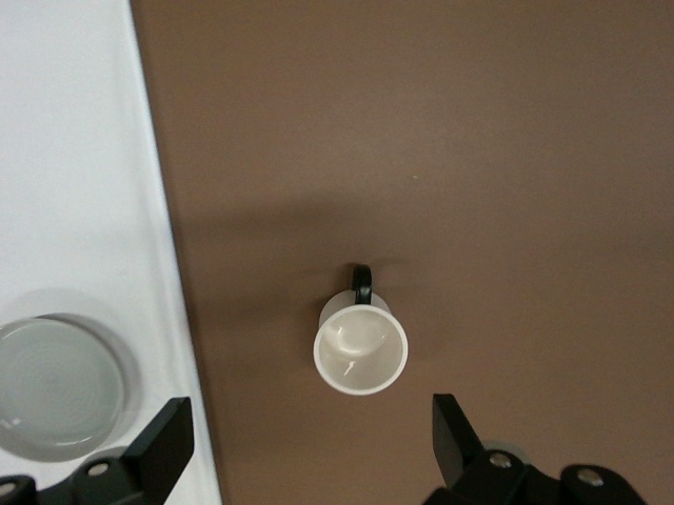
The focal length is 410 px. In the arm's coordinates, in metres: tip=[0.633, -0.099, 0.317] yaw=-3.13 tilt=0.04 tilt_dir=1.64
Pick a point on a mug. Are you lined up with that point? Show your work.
Mug: at (361, 341)
Where the gripper would land: (327, 262)
Gap right in the picture ≈ 0.040 m
Gap up in the picture ≈ -0.097 m
Picture right, in the arm's axes = (cos(yaw), sin(yaw)) = (cos(-3.13), sin(-3.13)) = (-1.000, -0.012)
Picture up, in the arm's axes = (-sin(yaw), cos(yaw)) = (0.012, -1.000)
Move = gap right × picture right + gap up × picture up = 0.040 × (-1.000, -0.012) + (-0.097) × (0.012, -1.000) = (-0.041, 0.097) m
Goal = tip + move = (0.633, -0.099) + (-0.041, 0.097) = (0.592, -0.002) m
Length of the move = √((-0.041)² + 0.097²) = 0.105 m
Lined up (within 0.02 m)? 0.105 ≥ 0.02, so no
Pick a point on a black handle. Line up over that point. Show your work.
Black handle: at (361, 284)
Where the gripper would land: (327, 262)
Gap right in the picture ≈ 0.037 m
Gap up in the picture ≈ -0.016 m
Picture right, in the arm's axes = (cos(yaw), sin(yaw)) = (cos(-3.13), sin(-3.13)) = (-1.000, -0.012)
Picture up, in the arm's axes = (-sin(yaw), cos(yaw)) = (0.012, -1.000)
Move = gap right × picture right + gap up × picture up = 0.037 × (-1.000, -0.012) + (-0.016) × (0.012, -1.000) = (-0.037, 0.016) m
Goal = tip + move = (0.633, -0.099) + (-0.037, 0.016) = (0.596, -0.083) m
Length of the move = √((-0.037)² + 0.016²) = 0.040 m
Lined up before the move (within 0.02 m)? 0.040 ≥ 0.02, so no
